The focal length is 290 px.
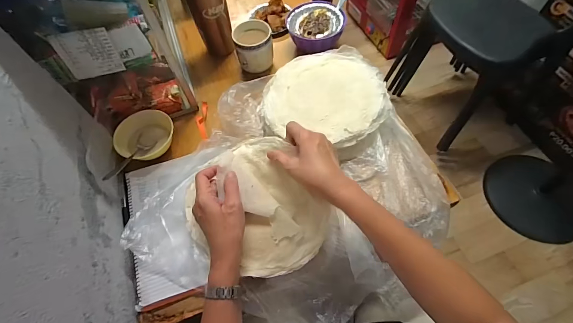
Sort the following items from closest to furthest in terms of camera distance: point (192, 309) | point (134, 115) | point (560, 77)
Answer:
point (192, 309)
point (134, 115)
point (560, 77)

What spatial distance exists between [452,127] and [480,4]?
18.63 inches

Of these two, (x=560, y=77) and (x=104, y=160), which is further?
(x=560, y=77)

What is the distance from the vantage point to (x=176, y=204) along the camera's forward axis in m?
0.507

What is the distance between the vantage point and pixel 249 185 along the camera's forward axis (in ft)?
1.575

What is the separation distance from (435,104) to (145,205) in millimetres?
1390

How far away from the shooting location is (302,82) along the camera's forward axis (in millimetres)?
602

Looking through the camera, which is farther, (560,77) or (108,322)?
(560,77)

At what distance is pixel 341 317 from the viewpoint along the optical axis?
1.539ft

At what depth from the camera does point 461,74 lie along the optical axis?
1.611 m

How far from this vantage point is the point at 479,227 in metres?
1.213

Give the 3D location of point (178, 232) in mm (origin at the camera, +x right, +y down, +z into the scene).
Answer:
(-178, 117, 482)

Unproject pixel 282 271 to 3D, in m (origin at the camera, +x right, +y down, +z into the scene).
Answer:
(-0.006, 0.169, 0.449)

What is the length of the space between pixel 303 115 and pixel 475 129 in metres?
1.165

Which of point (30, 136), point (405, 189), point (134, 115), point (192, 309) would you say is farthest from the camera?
point (134, 115)

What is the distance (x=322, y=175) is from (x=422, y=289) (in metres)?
0.192

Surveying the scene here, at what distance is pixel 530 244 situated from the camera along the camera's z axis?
3.631 ft

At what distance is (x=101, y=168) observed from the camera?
0.508m

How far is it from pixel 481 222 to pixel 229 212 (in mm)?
1206

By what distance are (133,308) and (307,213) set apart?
304mm

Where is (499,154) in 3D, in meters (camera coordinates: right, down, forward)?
(0.978, -0.034, 1.341)

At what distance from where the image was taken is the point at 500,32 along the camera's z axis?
1.021 metres

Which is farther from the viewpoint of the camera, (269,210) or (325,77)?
(325,77)
